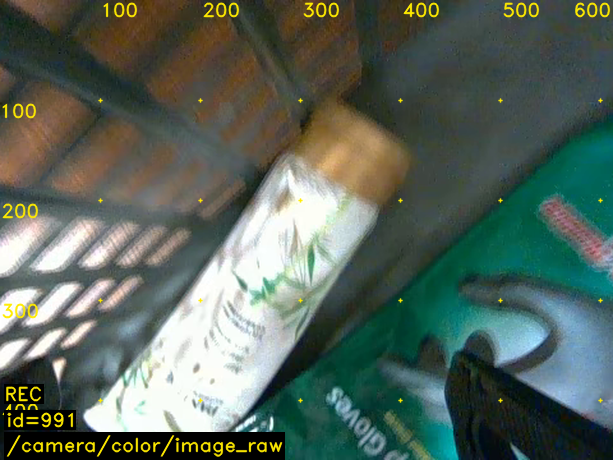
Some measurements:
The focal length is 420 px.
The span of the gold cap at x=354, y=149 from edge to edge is 3 cm.
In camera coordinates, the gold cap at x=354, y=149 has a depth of 16 cm.
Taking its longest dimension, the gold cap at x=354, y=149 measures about 4 cm.
